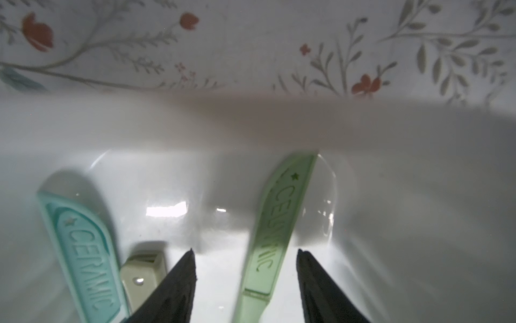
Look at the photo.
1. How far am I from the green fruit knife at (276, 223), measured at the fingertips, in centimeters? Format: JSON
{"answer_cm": 2}
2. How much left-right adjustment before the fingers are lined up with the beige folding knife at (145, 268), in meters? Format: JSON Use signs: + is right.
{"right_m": -0.05}
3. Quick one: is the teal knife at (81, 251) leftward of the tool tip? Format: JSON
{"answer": true}
